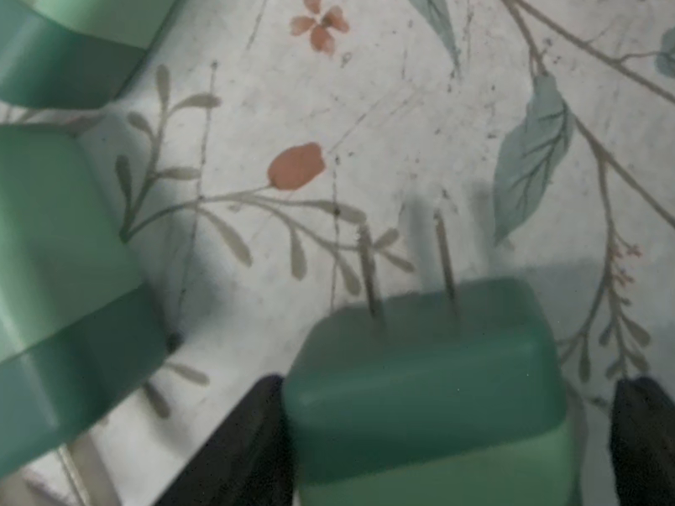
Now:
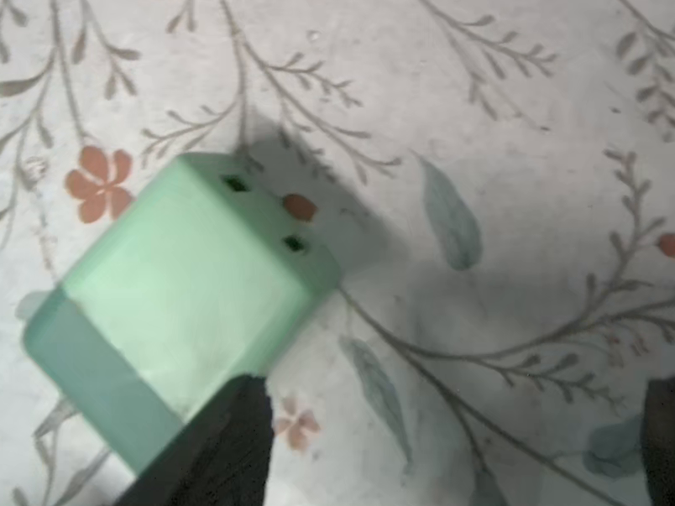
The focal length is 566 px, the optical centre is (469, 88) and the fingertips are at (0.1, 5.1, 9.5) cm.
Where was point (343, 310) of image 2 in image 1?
out of view
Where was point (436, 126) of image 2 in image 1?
out of view
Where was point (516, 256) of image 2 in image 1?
out of view
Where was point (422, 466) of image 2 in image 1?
[472, 70]
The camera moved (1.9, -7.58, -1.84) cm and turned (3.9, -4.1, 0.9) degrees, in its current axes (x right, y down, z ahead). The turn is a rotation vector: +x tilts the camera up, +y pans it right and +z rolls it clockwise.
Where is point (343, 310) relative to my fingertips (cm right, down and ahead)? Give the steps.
Same point in image 1: out of view, so can't triangulate
Estimated depth ~ 13.2 cm
Right of the camera ~ -2.9 cm
Down from the camera ~ 4.8 cm
Offset = (right, down, depth) - fingertips = (-2.9, 4.8, 13.2) - (0.1, 5.1, 9.5) = (-3.0, -0.3, 3.7) cm
Between the fingers? no
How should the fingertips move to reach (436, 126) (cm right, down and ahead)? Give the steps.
Same point in image 1: out of view, so can't triangulate
Estimated depth ~ 13.6 cm
Right of the camera = (x - centre x) * depth / focal length = (436 - 469) * 13.6 / 566 = -0.8 cm
Down from the camera = (y - centre y) * depth / focal length = (126 - 88) * 13.6 / 566 = 0.9 cm
Offset = (right, down, depth) - fingertips = (-0.8, 0.9, 13.6) - (0.1, 5.1, 9.5) = (-0.9, -4.2, 4.1) cm
Between the fingers? no
